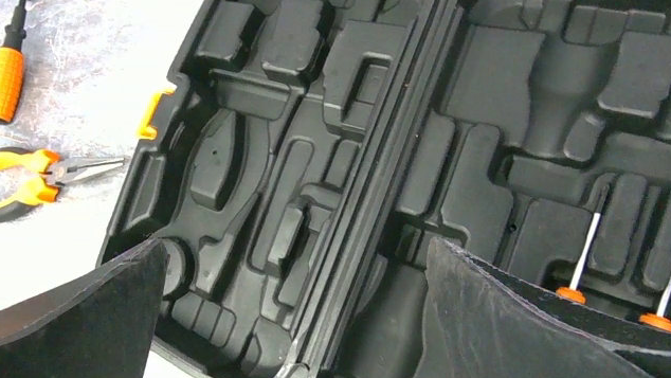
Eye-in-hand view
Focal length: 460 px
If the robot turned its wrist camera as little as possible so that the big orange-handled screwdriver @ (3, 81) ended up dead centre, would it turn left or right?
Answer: left
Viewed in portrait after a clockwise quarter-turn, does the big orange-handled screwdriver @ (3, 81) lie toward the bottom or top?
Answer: top
